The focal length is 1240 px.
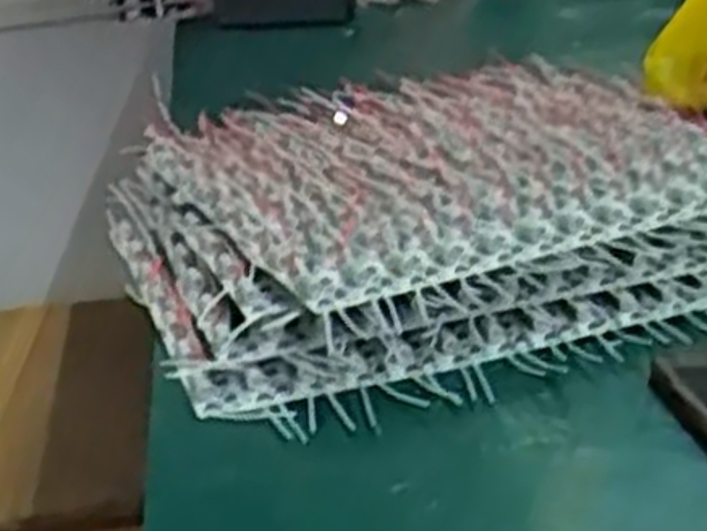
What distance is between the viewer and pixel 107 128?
1325mm

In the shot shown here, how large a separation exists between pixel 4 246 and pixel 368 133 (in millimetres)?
891

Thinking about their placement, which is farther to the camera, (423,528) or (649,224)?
(649,224)

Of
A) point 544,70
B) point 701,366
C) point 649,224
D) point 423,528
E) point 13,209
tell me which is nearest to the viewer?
point 423,528

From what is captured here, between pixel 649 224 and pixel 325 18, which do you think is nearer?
pixel 649 224

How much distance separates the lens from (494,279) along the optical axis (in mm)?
546

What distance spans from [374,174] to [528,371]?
156 mm

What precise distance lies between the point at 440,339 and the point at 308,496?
11.4cm

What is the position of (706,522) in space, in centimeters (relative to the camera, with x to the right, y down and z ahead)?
(12.3, 9.0, 42.5)

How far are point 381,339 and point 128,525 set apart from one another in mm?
357

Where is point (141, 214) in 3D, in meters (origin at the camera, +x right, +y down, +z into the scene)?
(-0.120, -0.029, 0.709)

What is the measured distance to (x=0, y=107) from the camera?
54.81 inches

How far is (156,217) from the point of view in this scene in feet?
2.272

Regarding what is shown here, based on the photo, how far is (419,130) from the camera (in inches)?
27.82

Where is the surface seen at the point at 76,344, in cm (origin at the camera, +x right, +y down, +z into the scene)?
(-25.6, 7.3, 115.5)

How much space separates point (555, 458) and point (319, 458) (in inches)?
3.65

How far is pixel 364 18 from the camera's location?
3.948 feet

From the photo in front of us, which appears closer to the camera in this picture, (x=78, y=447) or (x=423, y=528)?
(x=423, y=528)

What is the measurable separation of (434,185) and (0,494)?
80.5cm

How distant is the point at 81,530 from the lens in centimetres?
82.8

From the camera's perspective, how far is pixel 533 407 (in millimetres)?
505

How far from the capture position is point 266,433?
0.504 m

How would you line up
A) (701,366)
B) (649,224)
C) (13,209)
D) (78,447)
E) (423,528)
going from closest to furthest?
(423,528), (701,366), (649,224), (78,447), (13,209)
